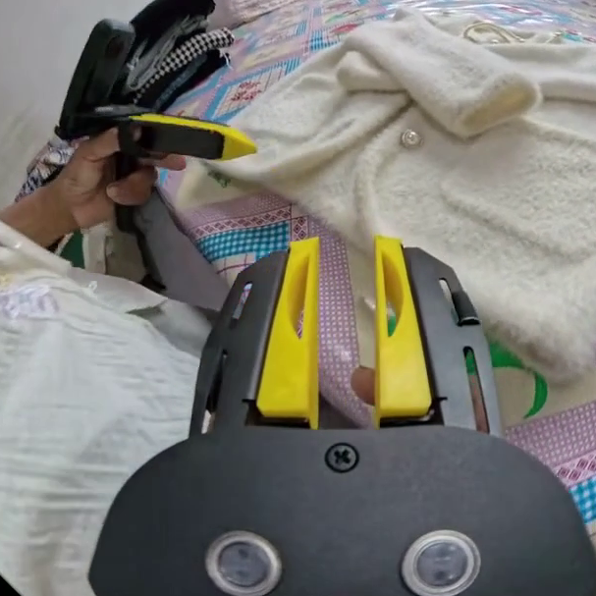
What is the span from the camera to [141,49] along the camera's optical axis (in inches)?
22.87

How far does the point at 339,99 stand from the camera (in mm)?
337

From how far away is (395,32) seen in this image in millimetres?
327

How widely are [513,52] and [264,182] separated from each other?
44.0 cm

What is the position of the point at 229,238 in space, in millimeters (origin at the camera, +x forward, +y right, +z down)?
(342, -88, -72)

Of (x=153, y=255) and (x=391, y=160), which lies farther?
(x=153, y=255)

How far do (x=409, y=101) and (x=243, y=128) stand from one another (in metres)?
0.258

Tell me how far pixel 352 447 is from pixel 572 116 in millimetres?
410

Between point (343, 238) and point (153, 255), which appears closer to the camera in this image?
point (343, 238)

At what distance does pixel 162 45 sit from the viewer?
618mm

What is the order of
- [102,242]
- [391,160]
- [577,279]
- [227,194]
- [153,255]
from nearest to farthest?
[577,279]
[391,160]
[227,194]
[102,242]
[153,255]

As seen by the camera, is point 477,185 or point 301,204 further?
point 301,204

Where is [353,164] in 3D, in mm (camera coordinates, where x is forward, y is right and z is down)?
(271, 57, -143)

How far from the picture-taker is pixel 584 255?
0.141 metres

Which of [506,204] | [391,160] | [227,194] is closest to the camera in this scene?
[506,204]

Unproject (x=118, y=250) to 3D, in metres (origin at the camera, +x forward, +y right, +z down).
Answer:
(1.352, -0.982, -0.211)

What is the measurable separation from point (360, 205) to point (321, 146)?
10.5cm

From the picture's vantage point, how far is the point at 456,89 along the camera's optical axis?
0.680 feet

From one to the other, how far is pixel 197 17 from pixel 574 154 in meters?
1.118

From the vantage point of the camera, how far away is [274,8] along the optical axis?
1135 millimetres

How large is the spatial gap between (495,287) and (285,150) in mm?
299

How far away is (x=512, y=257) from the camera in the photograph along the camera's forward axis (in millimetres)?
176

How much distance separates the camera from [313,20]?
0.736 metres
